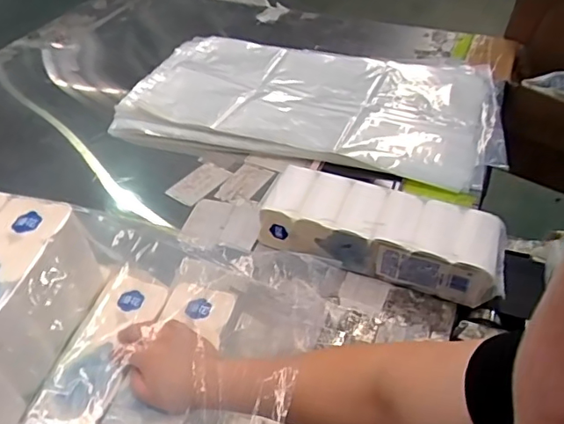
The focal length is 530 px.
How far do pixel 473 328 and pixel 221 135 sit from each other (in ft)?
2.15

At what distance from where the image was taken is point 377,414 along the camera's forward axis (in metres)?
0.45

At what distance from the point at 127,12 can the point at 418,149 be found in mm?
1188

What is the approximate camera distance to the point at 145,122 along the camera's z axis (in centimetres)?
120.4

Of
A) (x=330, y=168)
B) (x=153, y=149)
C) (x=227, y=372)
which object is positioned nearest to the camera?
(x=227, y=372)

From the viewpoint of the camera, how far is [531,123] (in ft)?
4.21

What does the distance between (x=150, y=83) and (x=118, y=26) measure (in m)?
0.56

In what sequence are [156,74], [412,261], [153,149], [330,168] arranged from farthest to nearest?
[156,74]
[153,149]
[330,168]
[412,261]

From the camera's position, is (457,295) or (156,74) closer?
(457,295)

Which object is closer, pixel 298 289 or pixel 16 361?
pixel 16 361

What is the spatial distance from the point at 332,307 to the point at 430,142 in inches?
19.01

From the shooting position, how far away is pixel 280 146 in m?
1.13

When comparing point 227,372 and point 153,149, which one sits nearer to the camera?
point 227,372

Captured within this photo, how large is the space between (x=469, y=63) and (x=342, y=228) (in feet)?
2.70

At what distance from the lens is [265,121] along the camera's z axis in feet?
3.93

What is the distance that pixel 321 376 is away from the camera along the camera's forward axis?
490 mm

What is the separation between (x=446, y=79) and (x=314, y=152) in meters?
0.48

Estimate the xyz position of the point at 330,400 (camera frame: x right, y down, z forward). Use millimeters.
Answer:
(44, 171, 480)

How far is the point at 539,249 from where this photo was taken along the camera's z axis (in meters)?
0.89

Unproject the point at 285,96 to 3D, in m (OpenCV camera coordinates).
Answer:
(0.010, -0.279, 1.277)

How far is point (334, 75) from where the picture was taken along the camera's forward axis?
4.408 feet

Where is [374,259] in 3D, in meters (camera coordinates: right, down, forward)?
(0.149, 0.075, 0.848)

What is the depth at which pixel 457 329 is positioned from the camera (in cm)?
79.3
